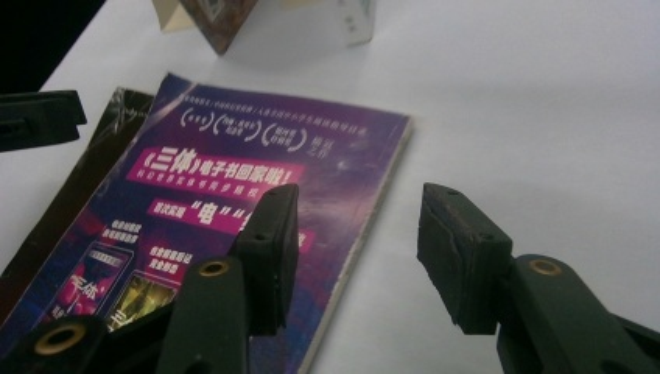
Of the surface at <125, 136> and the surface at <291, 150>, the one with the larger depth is the surface at <125, 136>.
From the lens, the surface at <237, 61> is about 10.1 inches away.
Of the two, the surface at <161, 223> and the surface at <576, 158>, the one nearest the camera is the surface at <576, 158>.
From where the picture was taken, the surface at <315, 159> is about 6.7 inches away.
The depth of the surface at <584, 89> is 5.7 inches.
